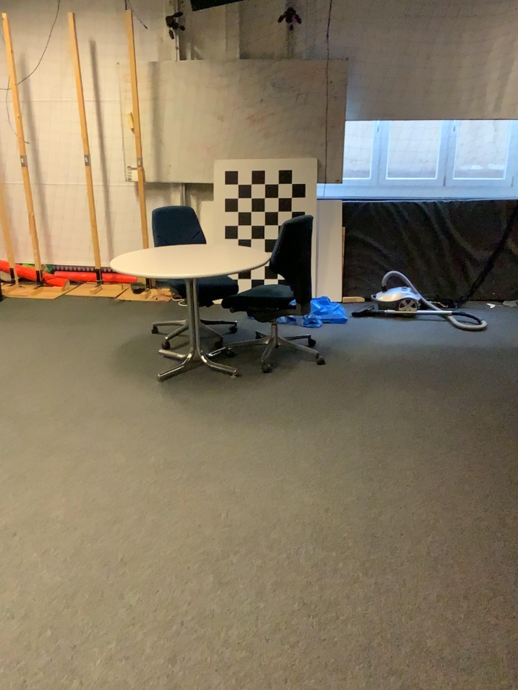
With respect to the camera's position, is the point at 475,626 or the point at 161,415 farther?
the point at 161,415

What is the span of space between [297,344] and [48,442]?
2.00 m

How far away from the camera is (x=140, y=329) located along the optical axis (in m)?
4.89

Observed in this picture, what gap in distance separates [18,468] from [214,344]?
1.91m

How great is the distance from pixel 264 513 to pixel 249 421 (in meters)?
0.85

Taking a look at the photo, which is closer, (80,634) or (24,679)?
(24,679)

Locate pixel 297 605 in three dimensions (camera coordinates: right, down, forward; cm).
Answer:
(13, 86, 208)

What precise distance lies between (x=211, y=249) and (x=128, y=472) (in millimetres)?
1722

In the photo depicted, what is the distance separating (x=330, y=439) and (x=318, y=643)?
1.36m

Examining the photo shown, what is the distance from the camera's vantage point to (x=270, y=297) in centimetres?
429

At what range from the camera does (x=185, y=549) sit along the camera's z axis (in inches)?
92.8

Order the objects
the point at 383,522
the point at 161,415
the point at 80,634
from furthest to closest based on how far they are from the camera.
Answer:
the point at 161,415 > the point at 383,522 > the point at 80,634

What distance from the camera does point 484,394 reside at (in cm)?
371

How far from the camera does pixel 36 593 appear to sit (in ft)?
6.96

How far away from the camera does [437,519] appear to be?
2.53m

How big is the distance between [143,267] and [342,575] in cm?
226

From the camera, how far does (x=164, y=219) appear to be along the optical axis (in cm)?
472

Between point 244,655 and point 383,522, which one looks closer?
point 244,655

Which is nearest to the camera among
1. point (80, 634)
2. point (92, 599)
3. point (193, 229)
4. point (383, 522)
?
point (80, 634)

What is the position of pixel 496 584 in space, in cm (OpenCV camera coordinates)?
(81, 82, 217)

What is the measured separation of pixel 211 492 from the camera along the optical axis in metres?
2.73

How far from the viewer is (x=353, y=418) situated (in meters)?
3.42

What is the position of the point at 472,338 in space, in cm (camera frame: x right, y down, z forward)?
(158, -5, 469)
